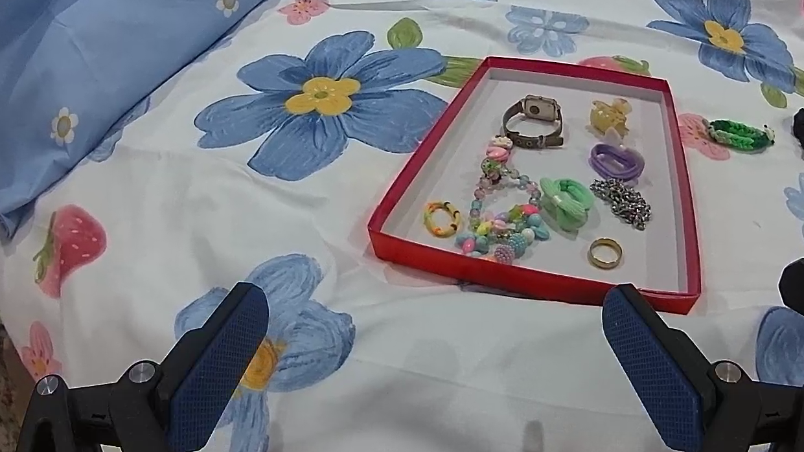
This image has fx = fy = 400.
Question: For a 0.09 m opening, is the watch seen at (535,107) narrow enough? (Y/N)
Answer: Y

